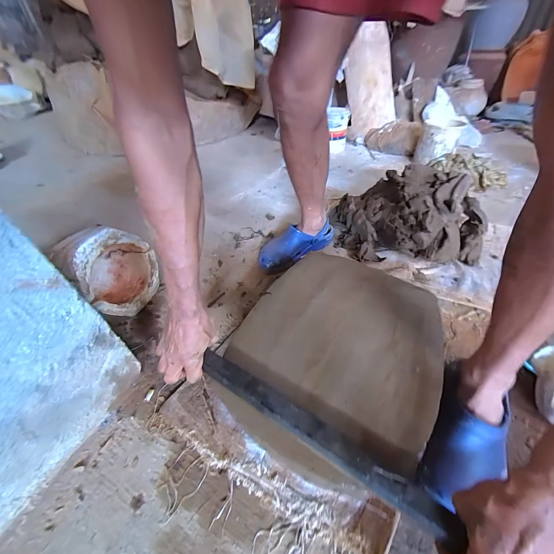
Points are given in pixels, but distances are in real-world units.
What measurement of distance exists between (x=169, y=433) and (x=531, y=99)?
8.321 feet

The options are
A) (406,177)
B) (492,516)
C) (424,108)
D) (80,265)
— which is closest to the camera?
(492,516)

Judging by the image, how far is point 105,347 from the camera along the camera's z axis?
0.459 m

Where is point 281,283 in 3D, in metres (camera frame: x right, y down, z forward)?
(0.010, 0.015, 0.574)

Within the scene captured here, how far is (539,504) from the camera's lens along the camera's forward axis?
0.746ft

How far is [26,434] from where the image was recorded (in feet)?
1.237

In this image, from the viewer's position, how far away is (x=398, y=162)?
4.326ft

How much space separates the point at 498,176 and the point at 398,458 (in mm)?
1224

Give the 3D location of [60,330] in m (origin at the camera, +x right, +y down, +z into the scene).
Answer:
(-0.311, 0.077, 0.377)

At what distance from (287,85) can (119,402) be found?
2.087ft

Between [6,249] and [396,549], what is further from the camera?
[396,549]

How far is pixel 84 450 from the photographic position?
461 millimetres

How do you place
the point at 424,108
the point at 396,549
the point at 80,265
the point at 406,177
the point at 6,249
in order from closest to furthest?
1. the point at 6,249
2. the point at 396,549
3. the point at 80,265
4. the point at 406,177
5. the point at 424,108

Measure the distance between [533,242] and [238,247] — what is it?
27.19 inches

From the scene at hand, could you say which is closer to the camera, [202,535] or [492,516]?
[492,516]

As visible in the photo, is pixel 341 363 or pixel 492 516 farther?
pixel 341 363

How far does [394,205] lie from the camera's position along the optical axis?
729mm

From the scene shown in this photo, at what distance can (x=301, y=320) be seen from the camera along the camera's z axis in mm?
508

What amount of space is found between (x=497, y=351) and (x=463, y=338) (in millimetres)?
231

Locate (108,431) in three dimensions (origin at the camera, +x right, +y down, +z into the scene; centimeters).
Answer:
(-30.8, 28.2, 48.0)

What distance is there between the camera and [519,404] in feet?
1.605

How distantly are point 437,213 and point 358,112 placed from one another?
43.79 inches

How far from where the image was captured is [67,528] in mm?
389
